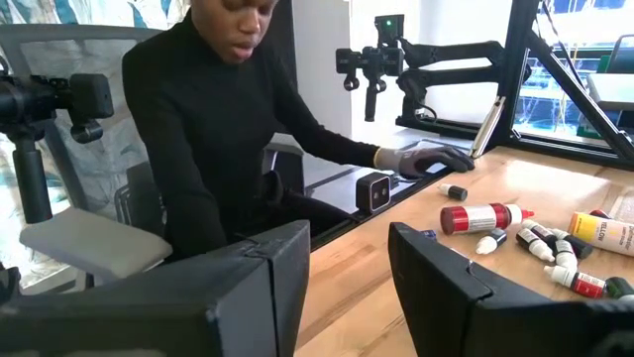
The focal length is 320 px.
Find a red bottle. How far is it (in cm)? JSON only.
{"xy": [478, 218], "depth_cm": 39.6}
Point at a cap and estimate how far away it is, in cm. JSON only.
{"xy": [457, 192], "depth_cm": 49.6}
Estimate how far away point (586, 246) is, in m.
0.355
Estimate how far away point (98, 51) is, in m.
0.735
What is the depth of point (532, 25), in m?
0.591
